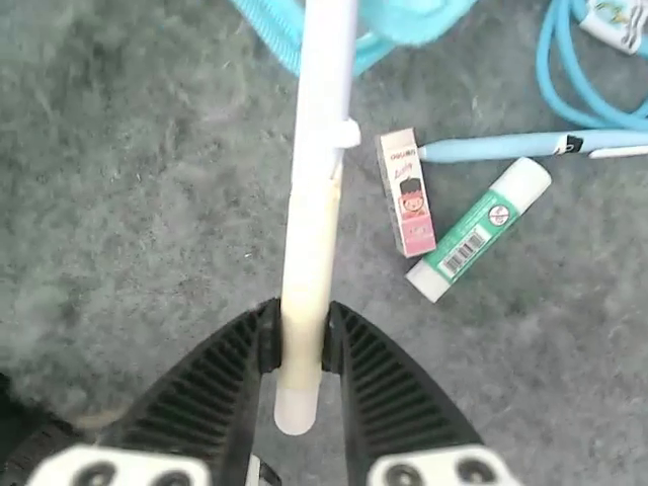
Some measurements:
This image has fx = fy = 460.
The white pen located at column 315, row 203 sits 0.113 m from the camera.
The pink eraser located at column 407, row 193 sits 0.215 m from the camera.
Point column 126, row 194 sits 0.216 m from the camera.
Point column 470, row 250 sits 0.220 m from the camera.
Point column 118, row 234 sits 0.219 m from the camera.
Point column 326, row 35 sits 0.101 m from the camera.
